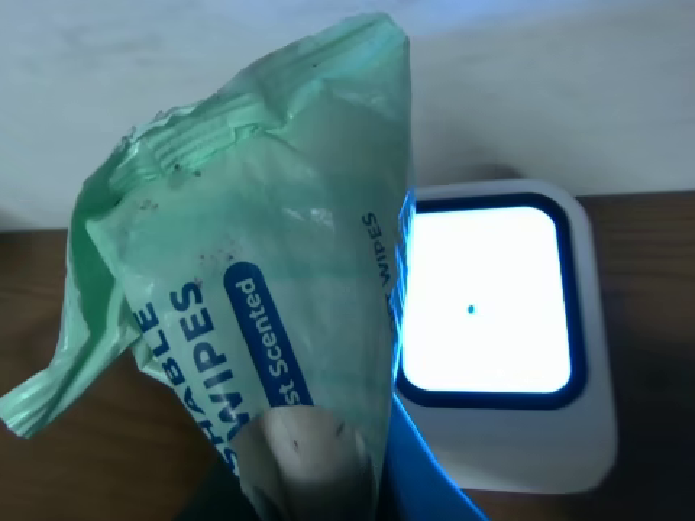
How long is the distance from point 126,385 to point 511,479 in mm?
228

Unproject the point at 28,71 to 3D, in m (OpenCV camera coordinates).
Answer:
(-0.160, -0.095, 0.220)

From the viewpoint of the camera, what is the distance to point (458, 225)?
20.3 centimetres

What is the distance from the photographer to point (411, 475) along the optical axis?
62mm

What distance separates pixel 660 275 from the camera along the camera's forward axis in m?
0.267

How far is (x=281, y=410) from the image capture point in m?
0.061

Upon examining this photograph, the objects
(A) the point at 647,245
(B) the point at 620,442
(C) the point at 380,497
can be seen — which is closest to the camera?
(C) the point at 380,497

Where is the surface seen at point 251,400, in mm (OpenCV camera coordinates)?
(-13, 19, 63)

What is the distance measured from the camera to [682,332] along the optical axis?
0.250 meters

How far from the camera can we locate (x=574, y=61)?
7.86 inches

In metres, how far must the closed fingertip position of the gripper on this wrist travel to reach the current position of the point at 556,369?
0.118

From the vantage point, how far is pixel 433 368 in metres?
0.186

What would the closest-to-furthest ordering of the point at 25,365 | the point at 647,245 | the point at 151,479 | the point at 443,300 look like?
the point at 443,300 → the point at 151,479 → the point at 647,245 → the point at 25,365

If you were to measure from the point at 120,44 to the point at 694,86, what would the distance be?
0.248 metres

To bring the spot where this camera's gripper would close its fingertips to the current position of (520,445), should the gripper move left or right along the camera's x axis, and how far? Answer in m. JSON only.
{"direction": "right", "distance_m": 0.069}

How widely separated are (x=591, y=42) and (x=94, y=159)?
0.875ft

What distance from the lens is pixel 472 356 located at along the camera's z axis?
0.184m

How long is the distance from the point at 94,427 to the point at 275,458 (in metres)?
0.269

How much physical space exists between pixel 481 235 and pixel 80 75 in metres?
0.205

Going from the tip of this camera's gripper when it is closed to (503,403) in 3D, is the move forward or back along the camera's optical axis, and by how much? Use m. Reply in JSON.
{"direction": "forward", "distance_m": 0.084}

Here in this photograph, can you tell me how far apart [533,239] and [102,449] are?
0.261 meters

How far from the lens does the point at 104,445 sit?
268 millimetres

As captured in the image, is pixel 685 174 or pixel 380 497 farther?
pixel 685 174

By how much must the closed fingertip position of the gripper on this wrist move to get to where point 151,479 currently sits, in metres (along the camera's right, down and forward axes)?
(-0.101, 0.088, 0.158)

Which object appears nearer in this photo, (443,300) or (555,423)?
(555,423)

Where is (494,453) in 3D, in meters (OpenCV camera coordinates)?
(0.052, 0.069, 0.172)

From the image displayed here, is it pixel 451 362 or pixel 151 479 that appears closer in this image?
pixel 451 362
